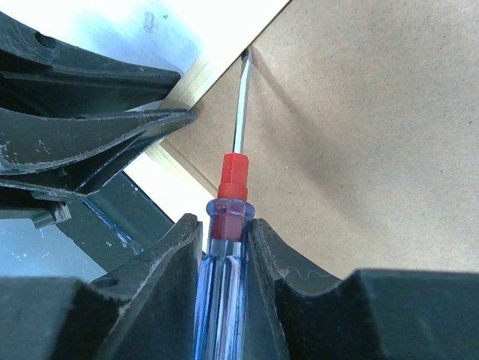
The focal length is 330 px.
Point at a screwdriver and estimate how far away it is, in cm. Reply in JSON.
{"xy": [234, 176], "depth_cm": 13.3}
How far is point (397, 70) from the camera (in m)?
0.154
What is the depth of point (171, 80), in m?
0.187
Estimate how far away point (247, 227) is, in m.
0.127
